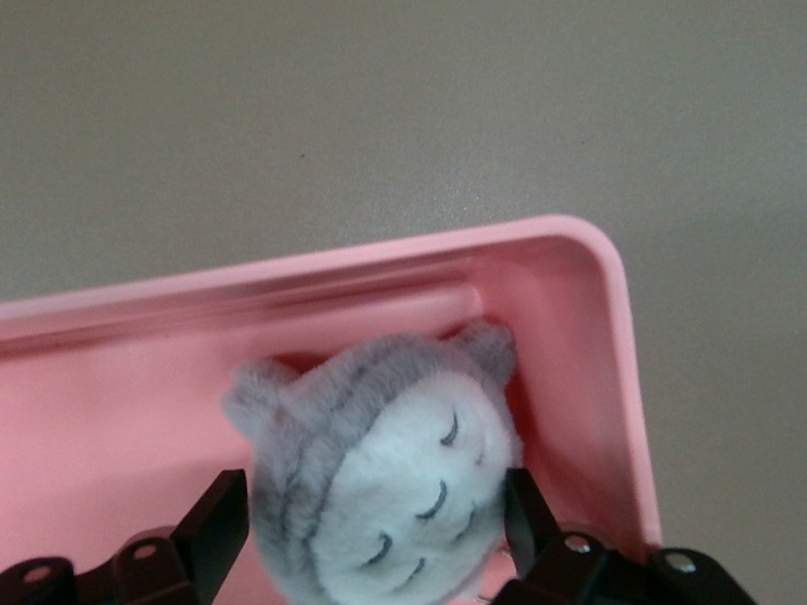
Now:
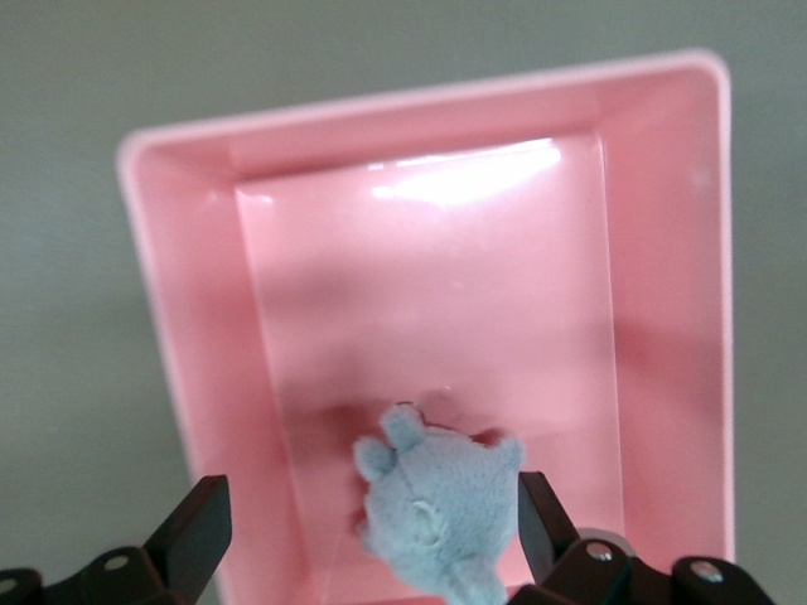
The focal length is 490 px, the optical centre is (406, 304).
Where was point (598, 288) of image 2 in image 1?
hidden
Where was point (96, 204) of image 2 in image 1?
out of view
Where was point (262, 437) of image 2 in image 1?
out of view
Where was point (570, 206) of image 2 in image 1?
hidden
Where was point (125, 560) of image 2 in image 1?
on the gripper
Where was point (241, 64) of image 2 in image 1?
out of view
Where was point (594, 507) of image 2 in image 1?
out of view
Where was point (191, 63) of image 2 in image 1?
out of view
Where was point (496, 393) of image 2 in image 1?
out of view
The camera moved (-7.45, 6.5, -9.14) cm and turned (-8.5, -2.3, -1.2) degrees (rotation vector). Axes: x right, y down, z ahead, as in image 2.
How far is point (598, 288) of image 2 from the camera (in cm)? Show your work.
Match in image 1: hidden, so can't triangulate
Depth by eye ≈ 29.9 cm
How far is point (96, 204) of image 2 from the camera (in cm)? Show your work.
Match in image 1: out of view, so can't triangulate
Depth by eye ≈ 29.3 cm
